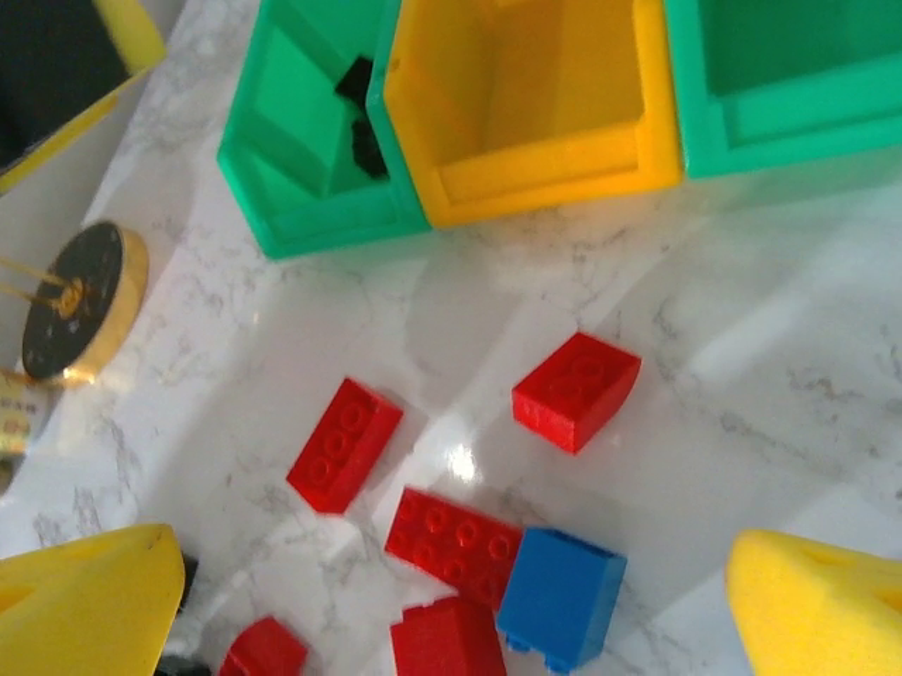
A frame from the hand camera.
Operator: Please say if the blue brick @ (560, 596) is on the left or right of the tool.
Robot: right
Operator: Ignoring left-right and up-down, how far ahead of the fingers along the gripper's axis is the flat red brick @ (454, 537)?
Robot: 0.107 m
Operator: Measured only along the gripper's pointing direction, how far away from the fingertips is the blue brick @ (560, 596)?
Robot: 0.070 m
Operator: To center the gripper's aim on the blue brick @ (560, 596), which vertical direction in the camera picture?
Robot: down
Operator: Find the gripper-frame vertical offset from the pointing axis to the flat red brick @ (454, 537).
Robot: down by 0.099 m
